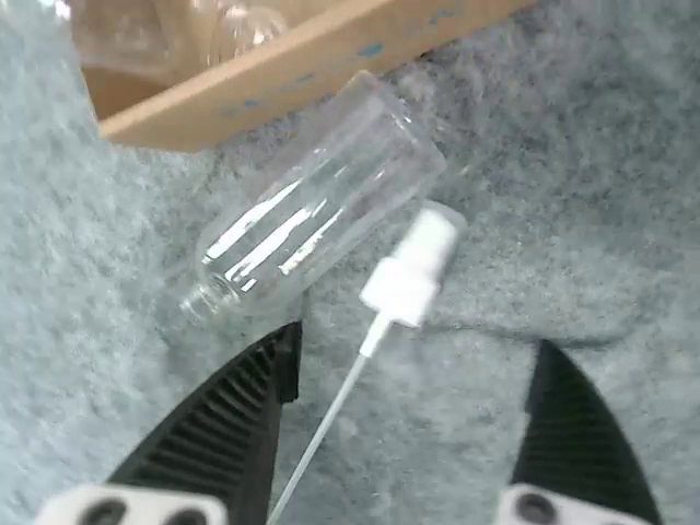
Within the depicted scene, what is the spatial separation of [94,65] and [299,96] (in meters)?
0.065

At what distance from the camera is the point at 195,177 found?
0.226 metres

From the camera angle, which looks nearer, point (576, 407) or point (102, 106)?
point (576, 407)

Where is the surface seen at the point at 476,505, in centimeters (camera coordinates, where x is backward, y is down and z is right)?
(-19.3, 9.5, 4.5)

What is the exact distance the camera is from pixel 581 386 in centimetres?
10.5

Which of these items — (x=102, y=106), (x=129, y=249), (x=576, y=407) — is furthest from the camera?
(x=129, y=249)

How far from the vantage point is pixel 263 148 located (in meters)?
0.206

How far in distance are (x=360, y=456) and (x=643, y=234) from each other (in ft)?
0.451

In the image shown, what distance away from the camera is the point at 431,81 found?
174 millimetres

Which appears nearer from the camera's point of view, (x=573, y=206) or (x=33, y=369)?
(x=573, y=206)

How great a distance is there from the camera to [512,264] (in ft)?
0.574

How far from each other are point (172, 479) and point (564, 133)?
149 mm

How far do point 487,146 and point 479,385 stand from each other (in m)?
0.088

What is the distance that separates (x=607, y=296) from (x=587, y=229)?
2.4 cm

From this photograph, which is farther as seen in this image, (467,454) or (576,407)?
(467,454)

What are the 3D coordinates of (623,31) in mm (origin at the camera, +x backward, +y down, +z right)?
(-152, -72, 81)

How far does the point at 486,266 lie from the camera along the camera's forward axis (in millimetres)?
179

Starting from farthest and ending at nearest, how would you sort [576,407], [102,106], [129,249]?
[129,249] → [102,106] → [576,407]

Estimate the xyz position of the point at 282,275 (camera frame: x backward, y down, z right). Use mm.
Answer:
(-208, 5, -33)

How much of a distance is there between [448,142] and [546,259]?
0.175 feet

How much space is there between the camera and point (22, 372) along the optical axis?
0.295 m

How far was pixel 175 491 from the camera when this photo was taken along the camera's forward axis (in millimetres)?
80

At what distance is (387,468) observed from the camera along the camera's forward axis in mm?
204
